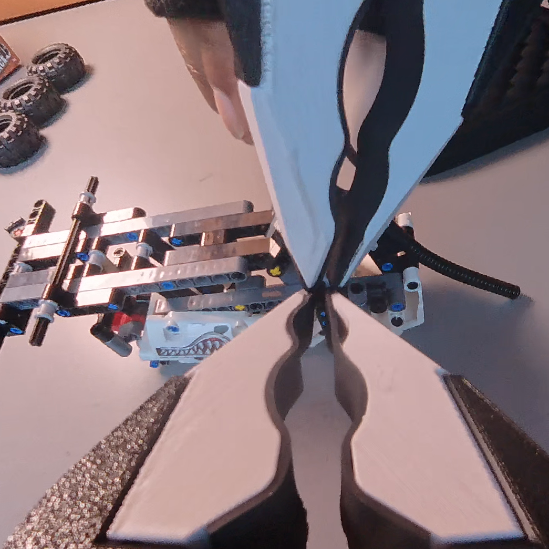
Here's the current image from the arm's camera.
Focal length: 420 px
Q1. Depth of the surface at (377, 224) from the viewer?
A. 22.6 cm
B. 13.1 cm
A1. B

Q2. If I'm looking through this camera, how far away is the chassis at (151, 257)?
A. 207.5 cm
B. 45.1 cm
C. 21.0 cm
D. 96.7 cm
A2. C

Q3. Depth to the surface at (190, 397), please.
A. 9.0 cm
B. 5.1 cm
C. 28.8 cm
D. 16.2 cm
A3. A

Q4. Depth estimate for the surface at (34, 385), please.
A. 27.3 cm
B. 14.6 cm
C. 50.9 cm
A4. A

Q5. which one closer to camera, the surface at (422, 140) or the surface at (73, 32)?
A. the surface at (73, 32)
B. the surface at (422, 140)
A5. B

Q6. How far is the surface at (361, 510) from where the picture was taken?
A. 11.9 cm
B. 22.0 cm
C. 6.5 cm
D. 40.6 cm
A6. C

Q7. How far is the surface at (102, 543) from me, looking through this camera?
A. 6.1 cm
B. 10.4 cm
A7. A

